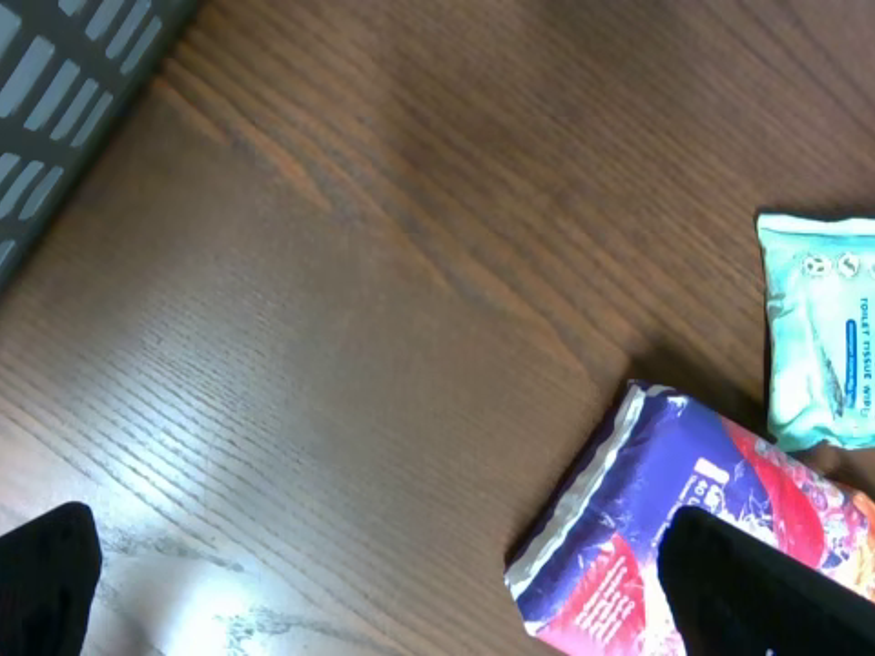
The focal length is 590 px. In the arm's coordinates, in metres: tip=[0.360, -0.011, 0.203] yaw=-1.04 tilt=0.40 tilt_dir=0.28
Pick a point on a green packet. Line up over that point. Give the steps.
Green packet: at (848, 266)
Where the gripper would land: (331, 366)
Gap right in the image ≈ 0.255 m
Gap up in the image ≈ 0.055 m
Image right, in the arm's axes = (cos(yaw), sin(yaw)) = (cos(-1.04), sin(-1.04)) = (0.506, -0.862)
Image up, in the arm's axes = (-sin(yaw), cos(yaw)) = (0.862, 0.506)
Move = gap right × image right + gap up × image up = 0.255 × (0.506, -0.862) + 0.055 × (0.862, 0.506) = (0.176, -0.192) m
New position = tip + move = (0.360, -0.011) + (0.176, -0.192) = (0.536, -0.203) m
Length of the move = √(0.176² + (-0.192)²) = 0.260 m
Lined up before moving (within 0.02 m)? 0.260 ≥ 0.02, so no
